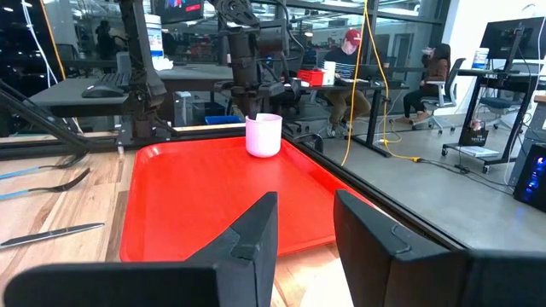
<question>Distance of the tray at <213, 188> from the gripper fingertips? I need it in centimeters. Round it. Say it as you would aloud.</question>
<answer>Forty-two centimetres.</answer>
